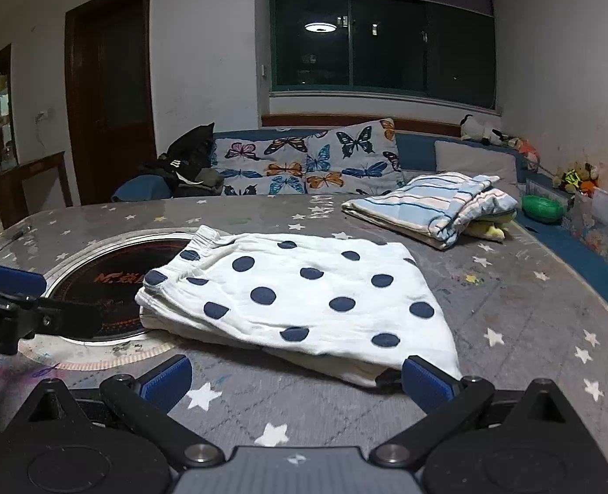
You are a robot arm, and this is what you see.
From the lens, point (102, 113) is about 228.1 centimetres away.
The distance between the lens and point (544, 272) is 35.4 centimetres.
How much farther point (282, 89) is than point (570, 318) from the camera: 232.0 centimetres.
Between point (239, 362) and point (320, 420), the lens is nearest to point (320, 420).
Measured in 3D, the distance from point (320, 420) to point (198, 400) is 8.2 centimetres.
